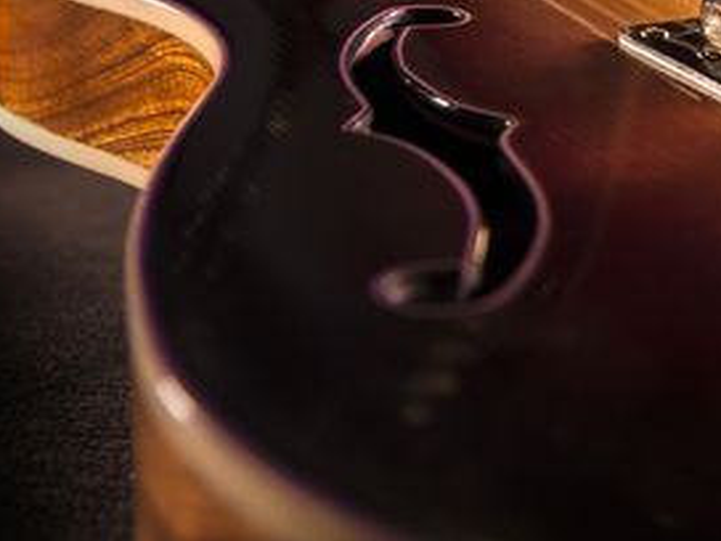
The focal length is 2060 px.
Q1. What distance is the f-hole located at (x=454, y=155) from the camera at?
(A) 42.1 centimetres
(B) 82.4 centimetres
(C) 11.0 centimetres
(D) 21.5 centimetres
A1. (A) 42.1 centimetres

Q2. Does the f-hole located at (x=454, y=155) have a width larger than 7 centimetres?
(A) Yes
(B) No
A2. (B) No

